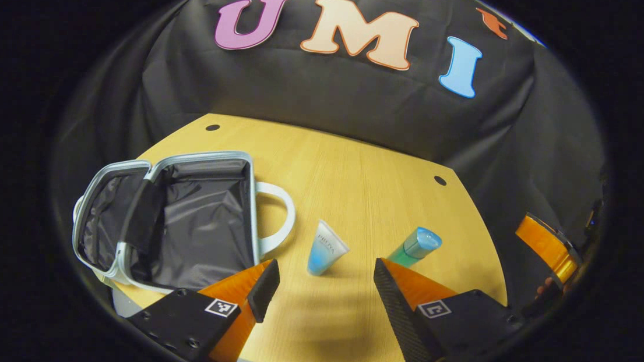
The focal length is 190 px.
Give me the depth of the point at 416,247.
19.1cm

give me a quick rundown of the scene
A light wood table stands in front of a black cloth backdrop with big colored letters on it. An open case with a dark lining is on the left, with a small tube and a bottle to its right. Two gripper fingers with orange parts reach in from the bottom.

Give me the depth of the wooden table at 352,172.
50.6cm

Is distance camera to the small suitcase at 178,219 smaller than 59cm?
yes

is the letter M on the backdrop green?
No, it's a peachy orange.

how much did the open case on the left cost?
Can't tell its price from the photo.

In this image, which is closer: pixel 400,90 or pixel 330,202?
pixel 330,202

